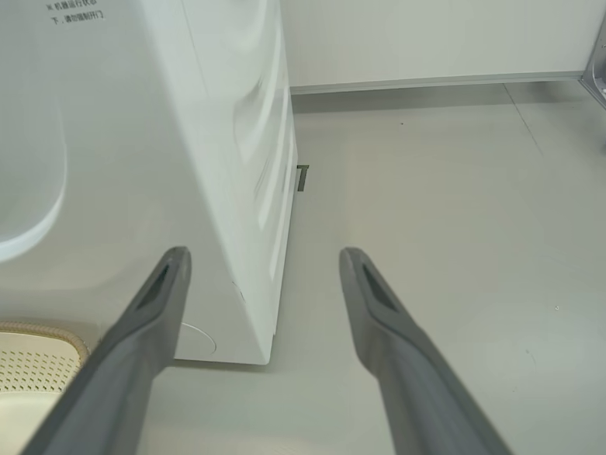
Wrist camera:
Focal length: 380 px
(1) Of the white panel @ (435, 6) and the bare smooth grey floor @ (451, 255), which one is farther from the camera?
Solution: the white panel
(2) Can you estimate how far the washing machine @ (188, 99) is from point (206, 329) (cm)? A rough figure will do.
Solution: roughly 27 cm
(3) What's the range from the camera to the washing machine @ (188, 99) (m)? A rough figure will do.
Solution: roughly 0.25 m
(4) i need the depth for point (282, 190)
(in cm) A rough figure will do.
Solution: roughly 63 cm
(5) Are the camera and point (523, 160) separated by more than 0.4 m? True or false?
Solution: true
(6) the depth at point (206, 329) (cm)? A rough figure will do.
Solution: roughly 42 cm
